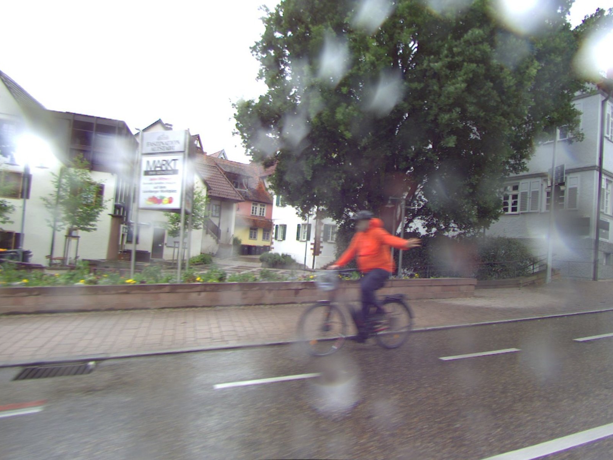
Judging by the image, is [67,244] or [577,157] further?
[67,244]

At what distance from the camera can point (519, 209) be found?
1703cm

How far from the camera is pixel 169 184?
28.8ft

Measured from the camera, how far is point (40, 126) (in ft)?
71.9

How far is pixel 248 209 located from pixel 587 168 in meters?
32.4

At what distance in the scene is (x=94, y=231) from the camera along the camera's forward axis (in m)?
22.5

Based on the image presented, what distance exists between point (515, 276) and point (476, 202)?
9.07ft

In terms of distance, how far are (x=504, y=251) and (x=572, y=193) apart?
15.2 feet

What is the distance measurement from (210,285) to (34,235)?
19.3 metres

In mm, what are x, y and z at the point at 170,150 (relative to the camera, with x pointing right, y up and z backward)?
(-3500, 1953, -9693)

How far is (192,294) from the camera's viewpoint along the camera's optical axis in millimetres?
7792

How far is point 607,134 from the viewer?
16058 mm

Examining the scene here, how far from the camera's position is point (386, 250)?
18.4 feet

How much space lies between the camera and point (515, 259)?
13.6 meters

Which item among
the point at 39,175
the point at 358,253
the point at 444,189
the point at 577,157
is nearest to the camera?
the point at 444,189

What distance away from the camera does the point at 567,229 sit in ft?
50.3

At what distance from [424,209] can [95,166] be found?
1929 cm

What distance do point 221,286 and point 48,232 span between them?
19.2 m

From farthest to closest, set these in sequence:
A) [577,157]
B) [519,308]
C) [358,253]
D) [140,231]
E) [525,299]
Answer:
[140,231]
[577,157]
[358,253]
[525,299]
[519,308]

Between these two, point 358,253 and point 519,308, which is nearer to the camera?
point 519,308

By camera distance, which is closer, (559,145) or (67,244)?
(559,145)

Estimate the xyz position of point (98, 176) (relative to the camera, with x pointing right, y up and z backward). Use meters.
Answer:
(-12.47, 3.10, -22.61)

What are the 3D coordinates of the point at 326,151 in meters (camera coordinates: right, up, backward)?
(0.70, 2.70, -13.44)
